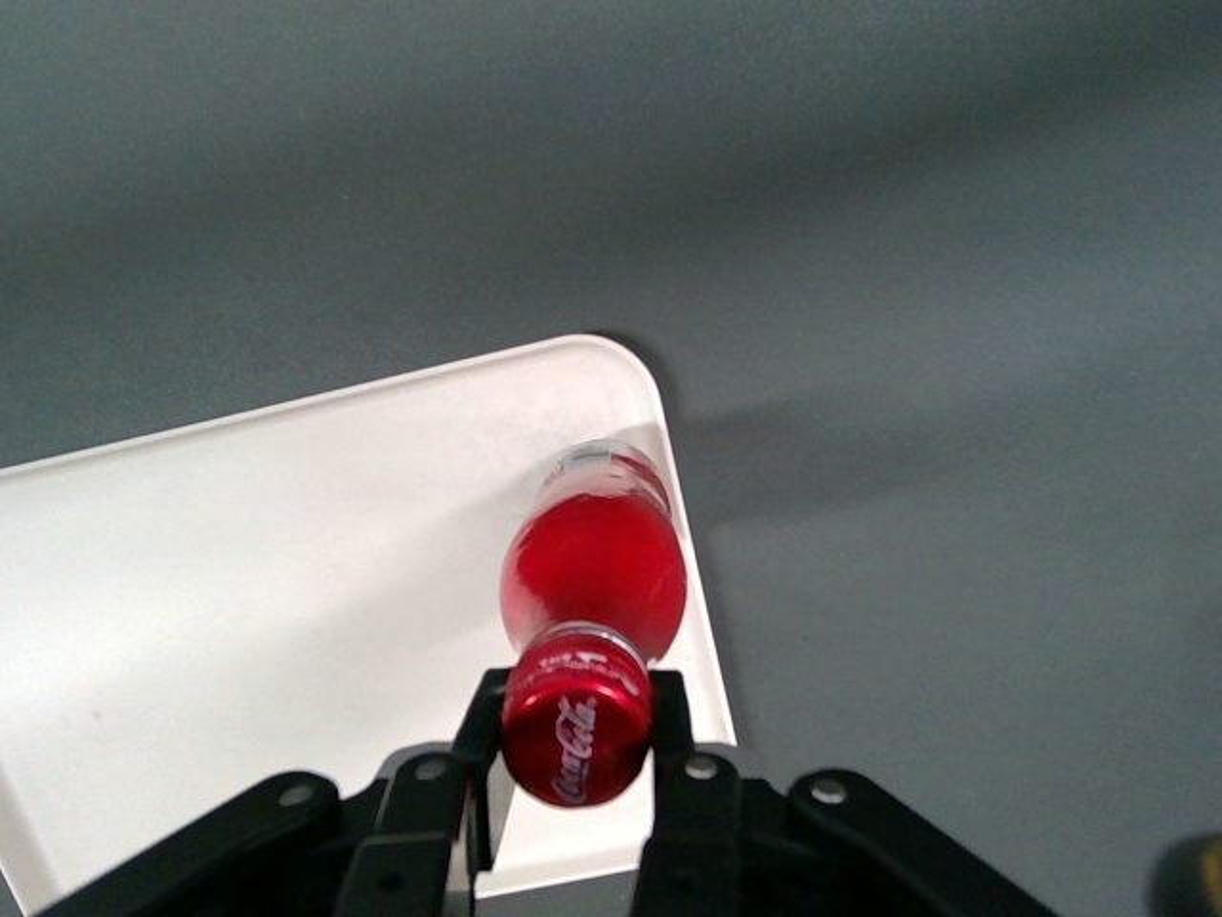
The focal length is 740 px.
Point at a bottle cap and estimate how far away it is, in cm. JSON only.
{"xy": [579, 692], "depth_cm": 12.2}
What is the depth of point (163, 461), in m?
0.33
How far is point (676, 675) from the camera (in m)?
0.15
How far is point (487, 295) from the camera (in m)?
0.31
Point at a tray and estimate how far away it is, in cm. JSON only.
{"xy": [249, 597], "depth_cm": 34.2}
